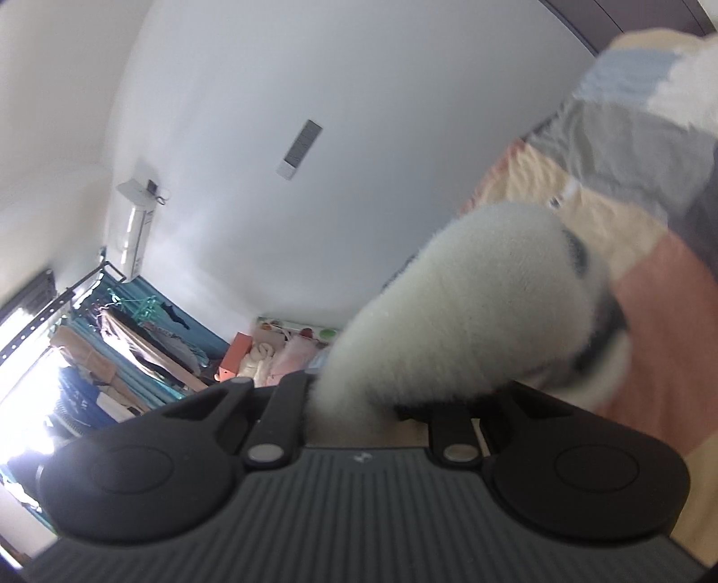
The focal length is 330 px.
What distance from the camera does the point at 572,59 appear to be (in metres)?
1.075

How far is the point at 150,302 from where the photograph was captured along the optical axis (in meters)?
1.733

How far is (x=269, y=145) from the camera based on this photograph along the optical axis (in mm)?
1523

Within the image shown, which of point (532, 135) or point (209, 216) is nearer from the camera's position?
point (532, 135)

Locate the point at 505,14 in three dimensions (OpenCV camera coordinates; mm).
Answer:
(633, -1194, 1040)

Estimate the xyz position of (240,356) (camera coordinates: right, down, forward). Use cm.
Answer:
(-80.0, 50.5, 199.5)

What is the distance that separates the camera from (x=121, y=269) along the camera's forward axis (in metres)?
1.875

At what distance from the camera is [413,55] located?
48.10 inches

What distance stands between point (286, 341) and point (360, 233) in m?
0.851

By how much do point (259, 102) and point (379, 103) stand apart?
0.592 metres

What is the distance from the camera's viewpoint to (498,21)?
1.067 meters

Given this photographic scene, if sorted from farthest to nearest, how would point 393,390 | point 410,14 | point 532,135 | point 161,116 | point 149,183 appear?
point 149,183 → point 161,116 → point 410,14 → point 532,135 → point 393,390

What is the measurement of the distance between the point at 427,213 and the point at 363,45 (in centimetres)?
87.0

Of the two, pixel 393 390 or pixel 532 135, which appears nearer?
pixel 393 390

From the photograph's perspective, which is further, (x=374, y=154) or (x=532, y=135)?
(x=374, y=154)

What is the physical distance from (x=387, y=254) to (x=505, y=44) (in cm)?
123.1

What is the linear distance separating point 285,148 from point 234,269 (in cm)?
83.8

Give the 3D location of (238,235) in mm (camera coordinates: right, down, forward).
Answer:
(-734, -248, 1817)

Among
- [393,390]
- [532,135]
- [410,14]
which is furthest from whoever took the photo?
[410,14]

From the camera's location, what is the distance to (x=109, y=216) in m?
1.864

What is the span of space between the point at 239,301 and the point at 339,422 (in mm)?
2170

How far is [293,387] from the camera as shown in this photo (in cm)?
8.8

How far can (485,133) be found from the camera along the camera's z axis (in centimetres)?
135.1
